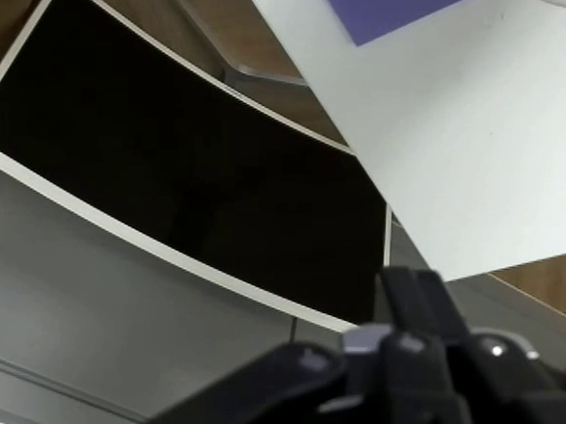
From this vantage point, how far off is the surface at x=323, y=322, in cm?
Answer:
113.9 cm
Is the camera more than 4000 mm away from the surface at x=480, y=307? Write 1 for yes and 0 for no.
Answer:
0
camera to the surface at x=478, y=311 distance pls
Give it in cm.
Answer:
172.2 cm
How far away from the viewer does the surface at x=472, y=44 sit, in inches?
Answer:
20.3 in
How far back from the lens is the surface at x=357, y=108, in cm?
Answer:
57.1 cm
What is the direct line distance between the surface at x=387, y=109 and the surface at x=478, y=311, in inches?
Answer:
49.8 in
